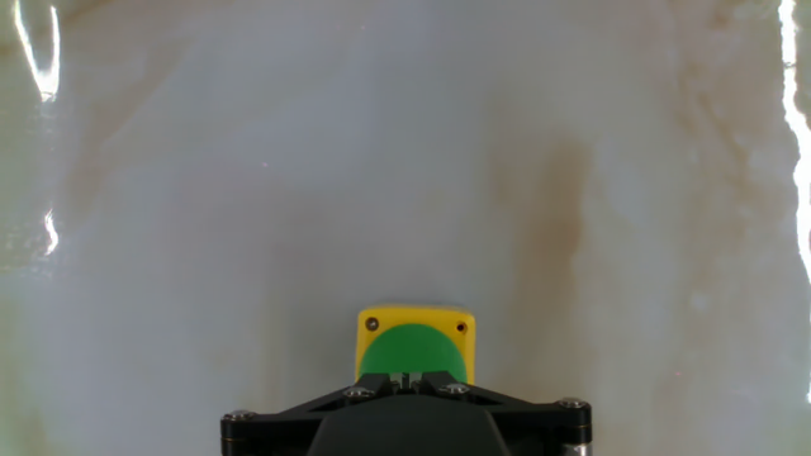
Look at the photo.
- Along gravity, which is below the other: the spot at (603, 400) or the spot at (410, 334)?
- the spot at (603, 400)
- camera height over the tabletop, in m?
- approximately 0.393 metres
